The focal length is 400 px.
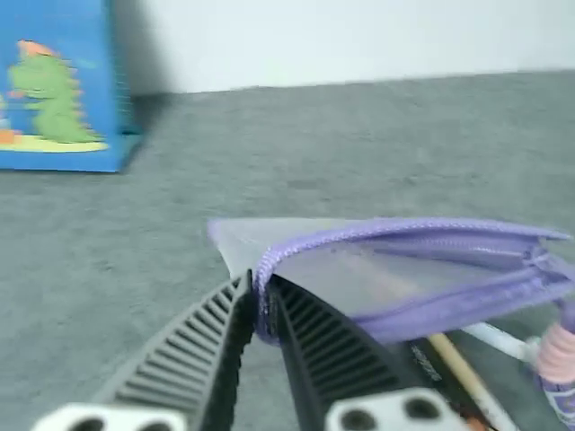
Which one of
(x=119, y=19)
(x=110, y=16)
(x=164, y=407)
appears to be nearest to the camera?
(x=164, y=407)

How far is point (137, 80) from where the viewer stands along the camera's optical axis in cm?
51.8

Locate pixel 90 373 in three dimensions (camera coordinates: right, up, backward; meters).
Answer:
(-0.139, -0.112, -0.291)

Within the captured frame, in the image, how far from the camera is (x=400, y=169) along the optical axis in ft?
1.300

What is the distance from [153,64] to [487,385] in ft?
1.571

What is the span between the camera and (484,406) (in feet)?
0.796

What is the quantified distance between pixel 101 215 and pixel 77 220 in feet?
0.076

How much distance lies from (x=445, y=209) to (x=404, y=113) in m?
0.145

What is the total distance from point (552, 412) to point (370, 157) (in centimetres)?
25.6

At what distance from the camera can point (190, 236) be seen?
0.366 metres

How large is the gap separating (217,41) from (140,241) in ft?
0.846

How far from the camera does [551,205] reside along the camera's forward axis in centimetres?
34.9

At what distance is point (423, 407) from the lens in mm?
74

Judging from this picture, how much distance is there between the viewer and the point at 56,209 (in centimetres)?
40.8

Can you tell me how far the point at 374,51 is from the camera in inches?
18.86

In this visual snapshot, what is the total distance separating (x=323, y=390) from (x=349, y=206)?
0.972ft

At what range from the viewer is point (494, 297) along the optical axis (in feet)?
0.483

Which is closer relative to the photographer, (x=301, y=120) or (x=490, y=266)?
(x=490, y=266)

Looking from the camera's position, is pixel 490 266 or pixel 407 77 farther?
pixel 407 77

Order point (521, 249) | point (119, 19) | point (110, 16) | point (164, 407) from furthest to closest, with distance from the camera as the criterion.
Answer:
point (119, 19)
point (110, 16)
point (521, 249)
point (164, 407)

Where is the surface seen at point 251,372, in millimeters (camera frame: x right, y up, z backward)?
(-23, -107, -279)

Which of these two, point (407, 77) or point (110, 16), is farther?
point (407, 77)

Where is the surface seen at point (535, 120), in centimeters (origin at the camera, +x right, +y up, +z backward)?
(26.0, 9.9, -42.3)
